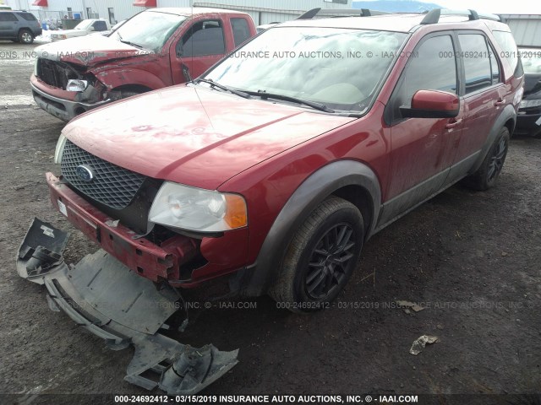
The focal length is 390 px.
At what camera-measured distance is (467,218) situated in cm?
395

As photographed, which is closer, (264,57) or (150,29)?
(264,57)

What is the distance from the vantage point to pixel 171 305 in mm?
2254

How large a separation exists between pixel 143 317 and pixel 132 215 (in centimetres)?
62

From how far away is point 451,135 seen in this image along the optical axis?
316 cm

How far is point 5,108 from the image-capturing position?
7430 millimetres

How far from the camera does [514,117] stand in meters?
4.28

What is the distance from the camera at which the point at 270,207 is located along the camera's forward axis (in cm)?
195

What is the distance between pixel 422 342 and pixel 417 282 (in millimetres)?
654

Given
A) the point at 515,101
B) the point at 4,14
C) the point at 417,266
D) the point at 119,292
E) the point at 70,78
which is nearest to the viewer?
the point at 119,292

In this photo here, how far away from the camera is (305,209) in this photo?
2086 mm

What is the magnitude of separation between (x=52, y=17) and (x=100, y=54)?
38.6m

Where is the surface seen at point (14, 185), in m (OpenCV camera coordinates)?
(-2.71, -0.18, 4.15)

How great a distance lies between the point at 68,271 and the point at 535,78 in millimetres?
7686

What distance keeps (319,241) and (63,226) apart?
2.33 m

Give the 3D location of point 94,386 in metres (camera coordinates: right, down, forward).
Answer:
(-0.91, 0.95, 2.01)

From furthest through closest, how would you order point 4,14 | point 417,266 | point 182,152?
point 4,14 > point 417,266 > point 182,152

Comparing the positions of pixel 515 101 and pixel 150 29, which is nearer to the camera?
pixel 515 101

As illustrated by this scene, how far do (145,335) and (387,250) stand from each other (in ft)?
6.84

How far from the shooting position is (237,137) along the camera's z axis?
214 cm

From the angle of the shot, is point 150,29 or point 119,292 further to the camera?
point 150,29

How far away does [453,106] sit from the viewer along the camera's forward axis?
2.47m

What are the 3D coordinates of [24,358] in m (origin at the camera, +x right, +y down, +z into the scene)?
(-1.35, 0.86, 2.15)
